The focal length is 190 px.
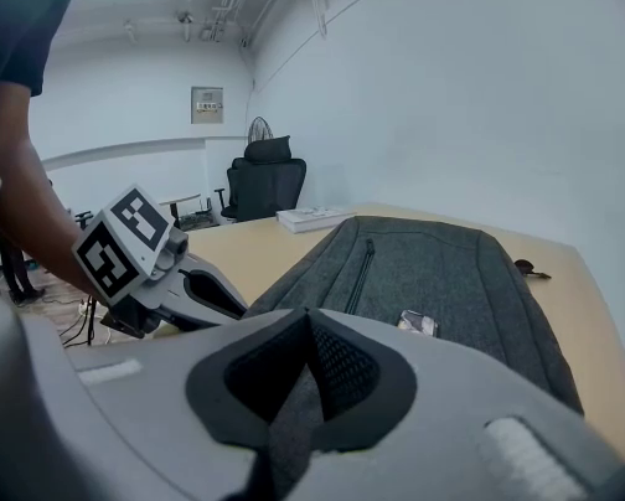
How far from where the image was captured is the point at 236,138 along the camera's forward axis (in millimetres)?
2223

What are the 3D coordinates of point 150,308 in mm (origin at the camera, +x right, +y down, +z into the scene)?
(-138, 56, 133)

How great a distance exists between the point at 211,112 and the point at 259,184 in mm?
1914

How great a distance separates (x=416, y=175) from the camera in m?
0.782

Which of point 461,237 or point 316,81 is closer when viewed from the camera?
point 461,237

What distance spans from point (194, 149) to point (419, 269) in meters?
2.817

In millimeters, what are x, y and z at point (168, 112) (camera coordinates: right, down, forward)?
(-1848, -1664, 1590)

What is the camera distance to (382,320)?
20.7 cm

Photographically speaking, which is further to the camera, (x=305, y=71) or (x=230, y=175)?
(x=230, y=175)

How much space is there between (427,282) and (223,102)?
2946 millimetres

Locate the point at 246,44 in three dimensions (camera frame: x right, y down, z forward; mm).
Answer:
(-947, -2867, 1588)

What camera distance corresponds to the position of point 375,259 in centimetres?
29.6

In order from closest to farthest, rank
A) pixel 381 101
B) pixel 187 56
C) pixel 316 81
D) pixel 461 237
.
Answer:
1. pixel 461 237
2. pixel 381 101
3. pixel 316 81
4. pixel 187 56

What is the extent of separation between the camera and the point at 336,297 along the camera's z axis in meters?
0.234

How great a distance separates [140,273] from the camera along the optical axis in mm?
117

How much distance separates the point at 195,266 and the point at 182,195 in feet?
5.656

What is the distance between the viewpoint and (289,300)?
21.7 cm

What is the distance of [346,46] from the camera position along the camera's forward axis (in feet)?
2.466

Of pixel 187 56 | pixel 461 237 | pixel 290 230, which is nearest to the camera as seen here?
pixel 461 237

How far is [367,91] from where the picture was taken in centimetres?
79.8

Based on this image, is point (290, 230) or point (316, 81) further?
point (316, 81)

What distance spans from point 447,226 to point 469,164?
0.532m

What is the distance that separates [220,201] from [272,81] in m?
1.630
